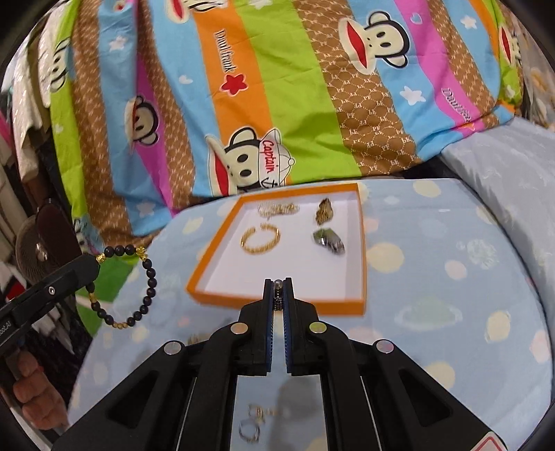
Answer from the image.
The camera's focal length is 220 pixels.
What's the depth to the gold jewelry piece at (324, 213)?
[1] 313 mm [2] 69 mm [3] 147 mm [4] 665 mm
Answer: 1
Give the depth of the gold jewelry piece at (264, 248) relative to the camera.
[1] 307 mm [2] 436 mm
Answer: 1
